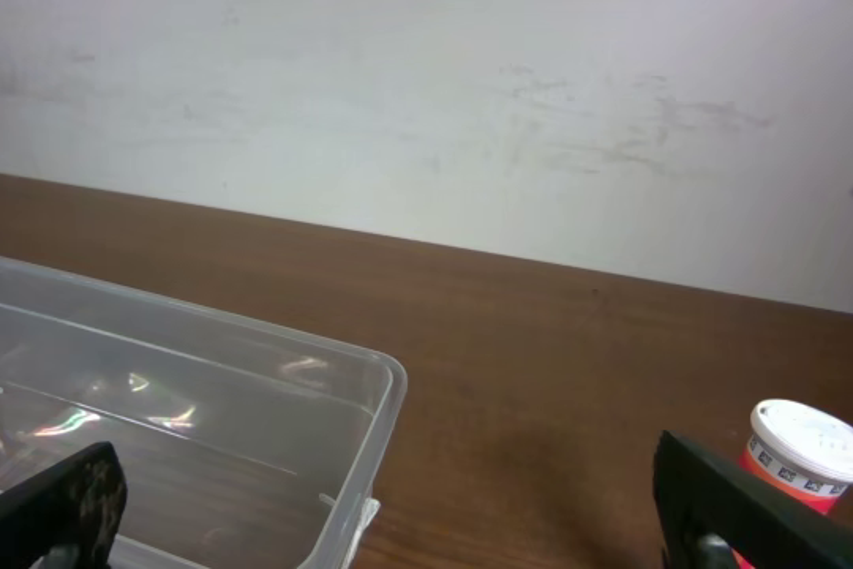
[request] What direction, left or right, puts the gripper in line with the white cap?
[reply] Right.
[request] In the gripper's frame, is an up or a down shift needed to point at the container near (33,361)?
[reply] Down.
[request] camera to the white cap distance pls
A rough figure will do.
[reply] Around 206 mm.
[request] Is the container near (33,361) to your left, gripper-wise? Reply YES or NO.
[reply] YES.
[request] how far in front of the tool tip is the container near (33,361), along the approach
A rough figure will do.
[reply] Around 205 mm.
